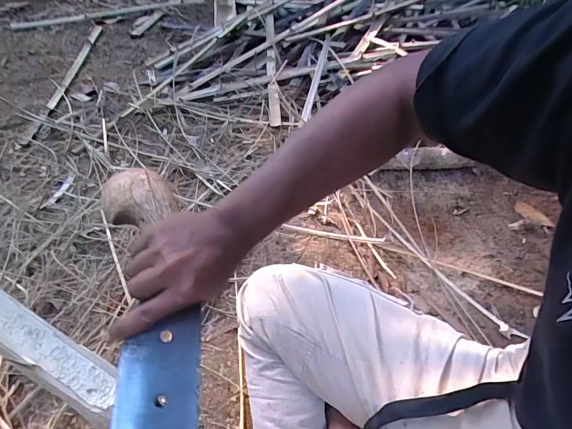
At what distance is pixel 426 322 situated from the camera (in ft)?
1.657

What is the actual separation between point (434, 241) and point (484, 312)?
0.639ft

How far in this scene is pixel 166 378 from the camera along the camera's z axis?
309mm

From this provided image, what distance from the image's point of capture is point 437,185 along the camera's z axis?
106.1 centimetres

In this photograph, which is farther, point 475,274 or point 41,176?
point 41,176

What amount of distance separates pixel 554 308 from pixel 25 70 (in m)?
1.775

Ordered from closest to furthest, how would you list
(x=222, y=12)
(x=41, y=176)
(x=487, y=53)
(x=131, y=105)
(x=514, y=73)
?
(x=514, y=73)
(x=487, y=53)
(x=41, y=176)
(x=131, y=105)
(x=222, y=12)

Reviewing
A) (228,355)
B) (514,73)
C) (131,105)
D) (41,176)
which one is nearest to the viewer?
(514,73)

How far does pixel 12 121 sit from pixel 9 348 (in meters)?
1.181

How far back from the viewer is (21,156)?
1.087 metres

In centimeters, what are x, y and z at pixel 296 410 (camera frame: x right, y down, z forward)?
(1.5, 27.3, 52.7)

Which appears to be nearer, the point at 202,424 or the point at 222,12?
the point at 202,424

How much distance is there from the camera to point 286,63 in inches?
52.26

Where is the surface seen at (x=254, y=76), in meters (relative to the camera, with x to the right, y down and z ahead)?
(-0.107, -0.461, 1.300)

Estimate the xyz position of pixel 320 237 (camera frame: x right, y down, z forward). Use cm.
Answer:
(8.1, 5.4, 90.7)

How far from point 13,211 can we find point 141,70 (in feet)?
2.533

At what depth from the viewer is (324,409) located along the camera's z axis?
1.763 ft

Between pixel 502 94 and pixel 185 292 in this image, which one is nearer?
pixel 502 94

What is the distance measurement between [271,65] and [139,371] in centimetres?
116.8

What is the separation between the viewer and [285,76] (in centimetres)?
128.9

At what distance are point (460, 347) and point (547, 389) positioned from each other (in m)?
0.159

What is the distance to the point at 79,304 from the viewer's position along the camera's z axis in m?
0.756

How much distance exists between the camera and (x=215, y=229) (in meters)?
0.367
